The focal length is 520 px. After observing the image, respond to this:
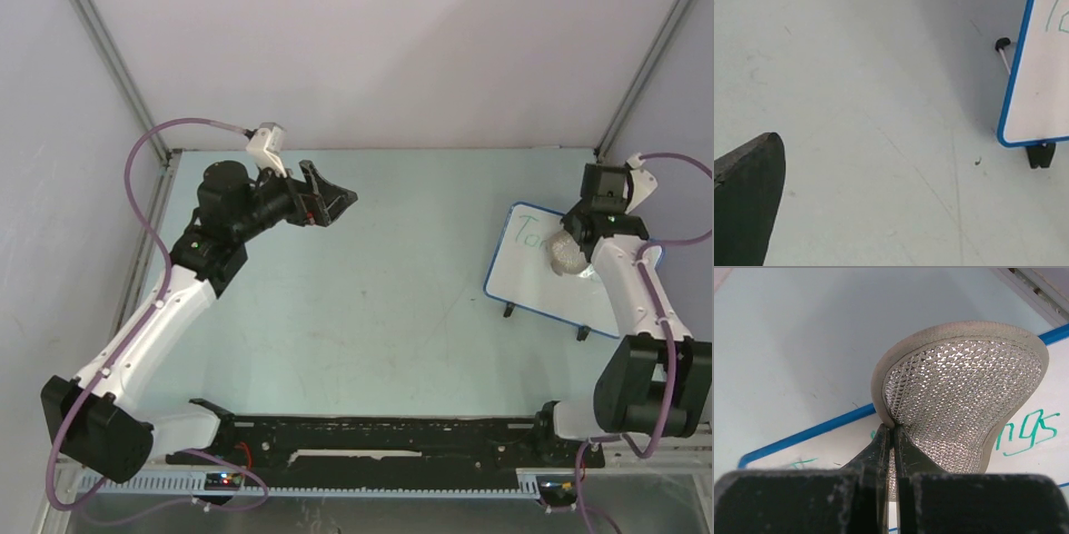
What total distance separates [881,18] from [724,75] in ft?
0.611

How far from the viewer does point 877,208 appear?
0.495 meters

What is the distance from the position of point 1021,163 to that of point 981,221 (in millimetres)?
93

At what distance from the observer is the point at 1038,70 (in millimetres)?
531

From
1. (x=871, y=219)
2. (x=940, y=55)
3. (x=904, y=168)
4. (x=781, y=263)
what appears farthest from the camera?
(x=940, y=55)

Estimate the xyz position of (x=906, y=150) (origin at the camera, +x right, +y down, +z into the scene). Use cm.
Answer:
(1.7, 1.7, 53.1)

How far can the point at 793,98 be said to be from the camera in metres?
0.499

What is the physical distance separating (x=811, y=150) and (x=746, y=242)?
0.365 m

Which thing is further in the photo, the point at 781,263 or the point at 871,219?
the point at 871,219

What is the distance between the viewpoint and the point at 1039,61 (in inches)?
20.73

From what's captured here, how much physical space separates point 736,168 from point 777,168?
0.096ft

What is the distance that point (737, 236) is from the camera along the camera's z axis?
0.395 feet

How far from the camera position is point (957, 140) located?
0.563 metres

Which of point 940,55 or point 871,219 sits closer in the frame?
point 871,219

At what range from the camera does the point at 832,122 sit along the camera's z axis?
0.507 meters

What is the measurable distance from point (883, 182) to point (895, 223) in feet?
0.132

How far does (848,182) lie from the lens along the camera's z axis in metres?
0.493

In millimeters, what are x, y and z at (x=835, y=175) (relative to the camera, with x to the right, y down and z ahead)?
(-50, 38, 490)

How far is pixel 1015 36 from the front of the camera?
0.666 meters

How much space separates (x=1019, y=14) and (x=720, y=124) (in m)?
0.419

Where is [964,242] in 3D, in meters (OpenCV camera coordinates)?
(0.074, 0.106, 0.521)

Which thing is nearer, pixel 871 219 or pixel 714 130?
pixel 714 130

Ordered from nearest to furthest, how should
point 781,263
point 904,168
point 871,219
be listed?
point 781,263, point 871,219, point 904,168
